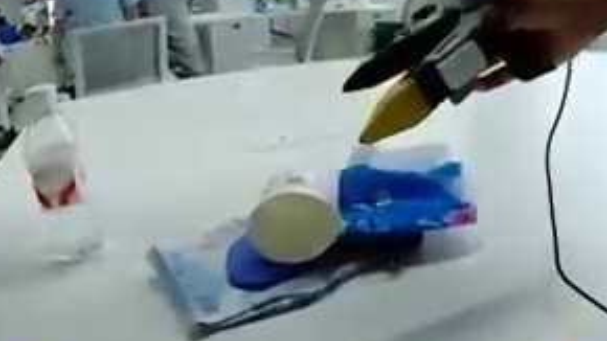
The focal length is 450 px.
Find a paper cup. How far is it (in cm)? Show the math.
Position in the image: (296, 222)
Endpoints: (263, 251), (325, 189)
Size in the image = sqrt((325 - 263)**2 + (251 - 189)**2) = 88 px
Physical size ~ 7.6 cm
Depth = focal length * physical size / size in the image = 450 * 7.6 / 88 = 38.9 cm
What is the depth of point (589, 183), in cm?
50.1
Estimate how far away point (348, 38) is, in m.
3.334
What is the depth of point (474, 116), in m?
0.762
